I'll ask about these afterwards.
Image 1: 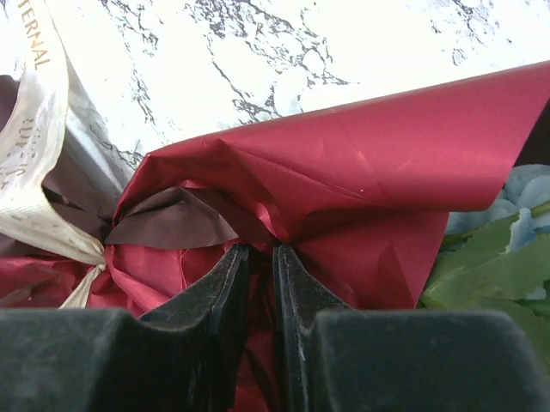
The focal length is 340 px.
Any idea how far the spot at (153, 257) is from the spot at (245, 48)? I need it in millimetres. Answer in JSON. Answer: {"result_mm": 108}
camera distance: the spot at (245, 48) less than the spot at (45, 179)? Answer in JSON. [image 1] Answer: {"result": false}
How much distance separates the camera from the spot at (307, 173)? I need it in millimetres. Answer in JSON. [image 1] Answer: {"result_mm": 104}
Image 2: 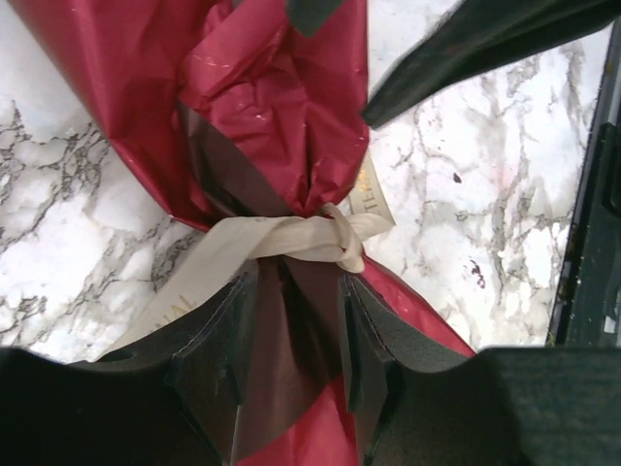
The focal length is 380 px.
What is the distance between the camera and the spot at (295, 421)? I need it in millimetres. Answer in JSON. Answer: {"result_mm": 205}
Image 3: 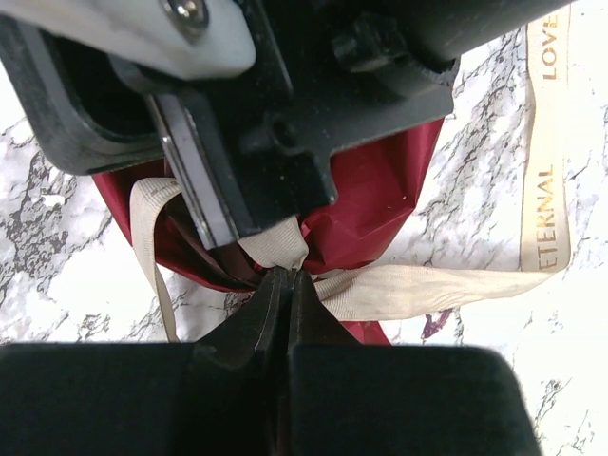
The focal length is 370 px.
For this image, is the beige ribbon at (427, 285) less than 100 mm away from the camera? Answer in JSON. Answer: {"result": false}
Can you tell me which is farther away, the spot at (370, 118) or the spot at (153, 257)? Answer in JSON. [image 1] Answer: {"result": "spot at (153, 257)"}
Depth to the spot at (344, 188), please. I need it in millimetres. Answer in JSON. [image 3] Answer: {"result_mm": 145}
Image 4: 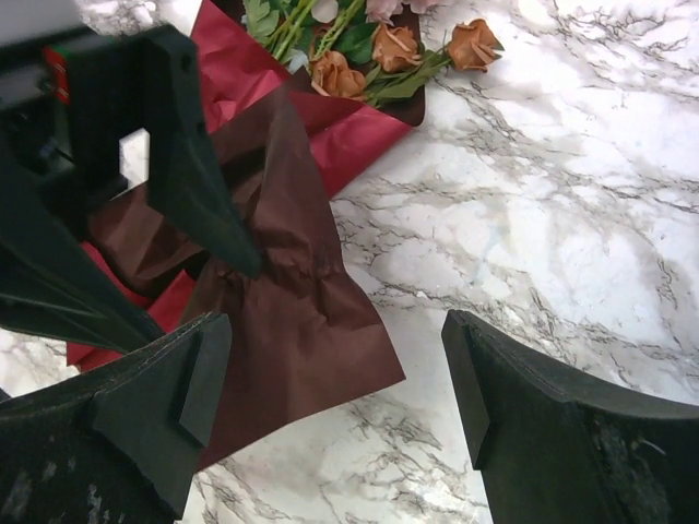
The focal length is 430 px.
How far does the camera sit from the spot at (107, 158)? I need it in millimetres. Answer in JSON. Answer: {"result_mm": 203}
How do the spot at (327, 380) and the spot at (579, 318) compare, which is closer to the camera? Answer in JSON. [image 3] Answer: {"result": "spot at (327, 380)"}
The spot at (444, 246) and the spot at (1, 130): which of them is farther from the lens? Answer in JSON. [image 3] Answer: {"result": "spot at (444, 246)"}
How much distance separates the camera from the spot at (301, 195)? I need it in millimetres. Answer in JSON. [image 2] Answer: {"result_mm": 215}
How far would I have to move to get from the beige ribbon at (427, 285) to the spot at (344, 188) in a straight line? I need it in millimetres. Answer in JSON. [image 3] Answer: {"result_mm": 70}
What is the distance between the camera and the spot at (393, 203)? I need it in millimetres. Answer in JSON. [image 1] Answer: {"result_mm": 98}
